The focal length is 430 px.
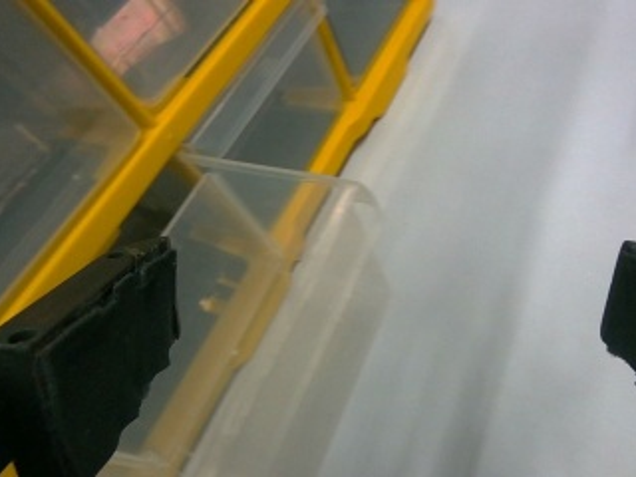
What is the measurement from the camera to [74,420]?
63mm

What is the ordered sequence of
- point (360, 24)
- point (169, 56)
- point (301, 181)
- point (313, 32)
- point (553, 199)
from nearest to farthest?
1. point (301, 181)
2. point (169, 56)
3. point (553, 199)
4. point (313, 32)
5. point (360, 24)

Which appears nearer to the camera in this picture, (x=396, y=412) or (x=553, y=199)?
(x=396, y=412)

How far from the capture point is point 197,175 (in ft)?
0.642

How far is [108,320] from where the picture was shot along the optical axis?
70mm

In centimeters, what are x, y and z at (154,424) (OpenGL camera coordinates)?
(-7.7, -8.8, -20.9)

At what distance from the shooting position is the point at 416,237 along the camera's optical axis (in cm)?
24.5

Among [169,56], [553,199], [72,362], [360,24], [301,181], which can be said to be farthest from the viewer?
[360,24]

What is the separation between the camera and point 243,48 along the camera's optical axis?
20.3 cm

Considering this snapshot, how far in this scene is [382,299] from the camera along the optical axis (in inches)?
9.14

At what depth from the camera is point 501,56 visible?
11.79 inches

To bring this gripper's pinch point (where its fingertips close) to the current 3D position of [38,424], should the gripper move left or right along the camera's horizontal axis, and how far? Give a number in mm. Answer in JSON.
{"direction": "left", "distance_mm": 55}

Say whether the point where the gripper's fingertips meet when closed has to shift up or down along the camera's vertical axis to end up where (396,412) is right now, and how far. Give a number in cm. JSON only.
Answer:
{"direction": "down", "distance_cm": 7.3}

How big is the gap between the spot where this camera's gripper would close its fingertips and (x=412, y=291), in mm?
122

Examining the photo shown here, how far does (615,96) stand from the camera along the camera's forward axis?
0.245m

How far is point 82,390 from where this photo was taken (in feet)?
0.211

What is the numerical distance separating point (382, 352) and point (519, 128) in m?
0.163

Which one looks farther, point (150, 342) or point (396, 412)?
point (396, 412)

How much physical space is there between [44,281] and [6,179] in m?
0.035

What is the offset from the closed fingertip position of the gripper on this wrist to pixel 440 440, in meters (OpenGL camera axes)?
(0.035, -0.081, -0.072)

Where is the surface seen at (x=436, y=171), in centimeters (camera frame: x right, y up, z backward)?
(7.4, 4.2, -26.5)

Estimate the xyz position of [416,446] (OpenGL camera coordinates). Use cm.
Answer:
(4.4, -9.2, -18.7)

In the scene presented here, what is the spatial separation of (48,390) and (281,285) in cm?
19.3

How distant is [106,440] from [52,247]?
0.361ft

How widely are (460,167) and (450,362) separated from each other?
0.397 feet

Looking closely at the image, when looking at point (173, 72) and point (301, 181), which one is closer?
point (301, 181)

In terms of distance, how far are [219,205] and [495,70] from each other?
218mm
